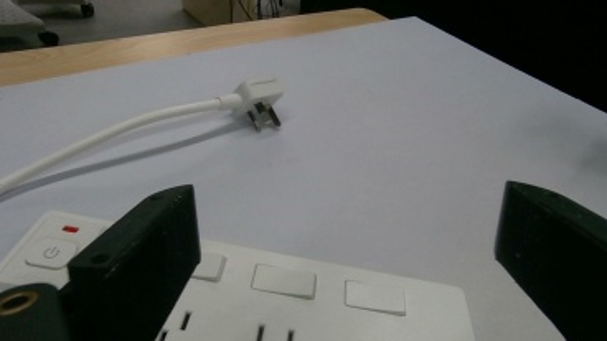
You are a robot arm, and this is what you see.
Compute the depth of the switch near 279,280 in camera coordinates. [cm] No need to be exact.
Maybe 17 cm.
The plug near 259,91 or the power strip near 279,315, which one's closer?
It looks like the power strip is nearer.
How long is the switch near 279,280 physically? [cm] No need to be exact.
Around 3 cm, longest side.
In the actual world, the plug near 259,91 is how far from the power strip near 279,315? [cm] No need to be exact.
17 cm
